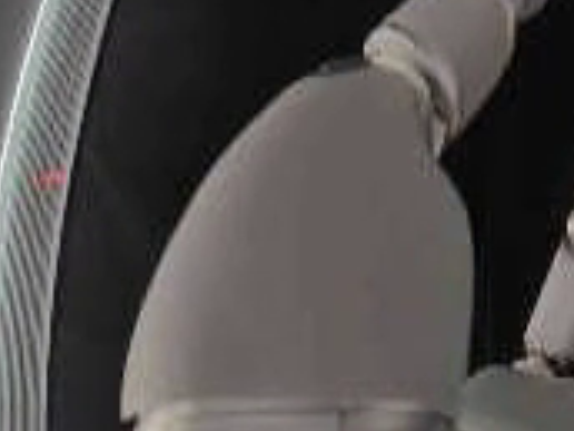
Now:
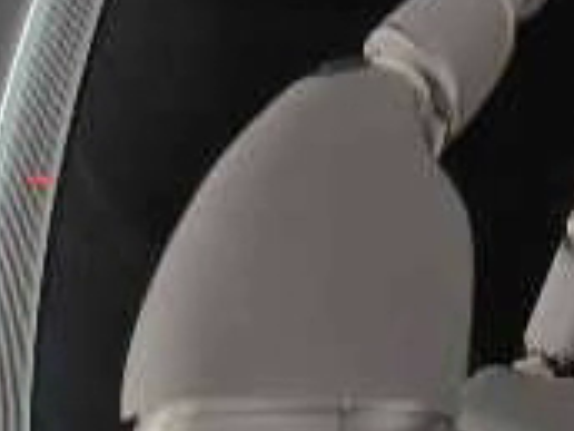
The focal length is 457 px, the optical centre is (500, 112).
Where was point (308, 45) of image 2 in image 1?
[314, 40]
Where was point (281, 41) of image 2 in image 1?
[289, 33]
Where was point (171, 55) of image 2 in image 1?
[180, 51]
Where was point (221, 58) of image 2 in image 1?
[229, 52]
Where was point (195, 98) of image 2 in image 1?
[203, 93]
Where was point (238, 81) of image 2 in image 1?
[246, 75]
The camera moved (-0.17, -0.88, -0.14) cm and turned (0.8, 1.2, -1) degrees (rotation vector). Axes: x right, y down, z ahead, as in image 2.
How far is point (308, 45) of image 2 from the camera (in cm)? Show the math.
In image 1: (314, 40)
Lens distortion: too large to triangulate
Depth by eye ≈ 79.7 cm
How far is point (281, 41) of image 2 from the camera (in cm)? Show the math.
In image 1: (289, 33)
Lens distortion: too large to triangulate
Depth by eye ≈ 83.1 cm
